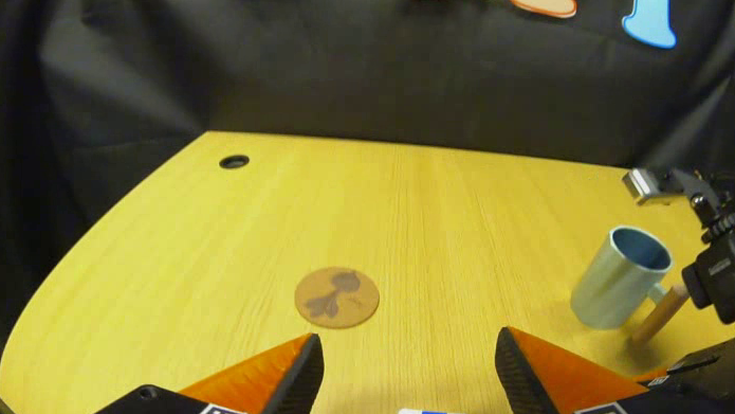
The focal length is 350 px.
I want to know how far point 372,246 is from the camera.
Approximately 16.3 inches.
For this image, determine the depth of point 644,54.
Close to 18.2 inches.
Nearer to camera: the wooden desk at 412,210, or point 349,293? Answer "unknown" if you can't see it.
The closer one is point 349,293.
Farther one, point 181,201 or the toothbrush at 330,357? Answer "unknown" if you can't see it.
unknown
